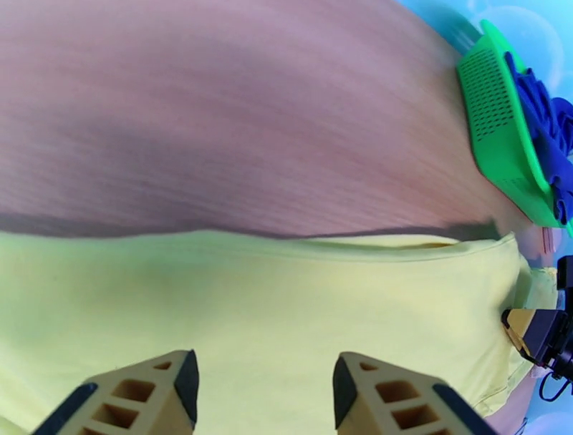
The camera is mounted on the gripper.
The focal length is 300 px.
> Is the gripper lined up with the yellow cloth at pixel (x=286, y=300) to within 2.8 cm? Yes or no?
No.
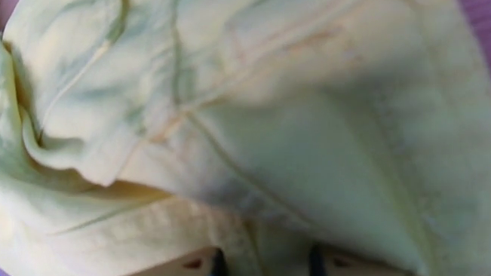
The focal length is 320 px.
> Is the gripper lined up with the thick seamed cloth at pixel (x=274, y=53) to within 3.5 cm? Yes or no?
No.
